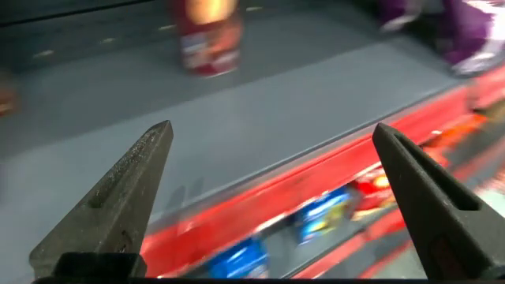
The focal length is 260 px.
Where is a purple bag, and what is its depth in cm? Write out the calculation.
Pixel: (400, 12)
Edge pixels: (381, 15), (418, 15)
Apparent size = 418 - 381 = 37 px
Actual size: about 5.4 cm
Distance from the camera = focal length * actual size / apparent size = 260 * 5.4 / 37 = 37.9 cm
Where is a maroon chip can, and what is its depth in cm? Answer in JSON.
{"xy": [207, 18], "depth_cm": 26.5}
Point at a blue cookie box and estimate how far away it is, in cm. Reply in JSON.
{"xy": [241, 263], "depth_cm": 42.3}
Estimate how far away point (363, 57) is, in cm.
35.4
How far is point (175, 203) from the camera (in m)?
0.193
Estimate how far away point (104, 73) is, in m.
0.313
